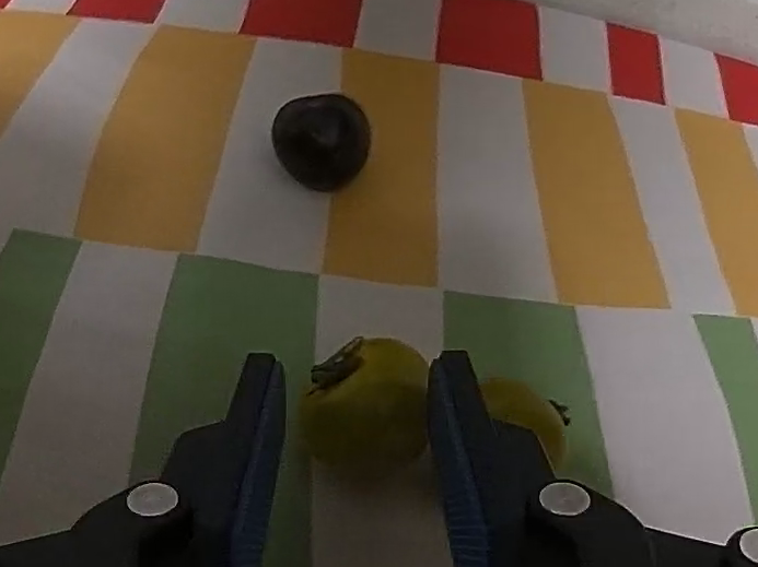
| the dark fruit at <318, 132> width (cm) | 2.7 |
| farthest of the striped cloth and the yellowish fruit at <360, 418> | striped cloth |
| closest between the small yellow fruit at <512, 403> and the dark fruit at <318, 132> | small yellow fruit |
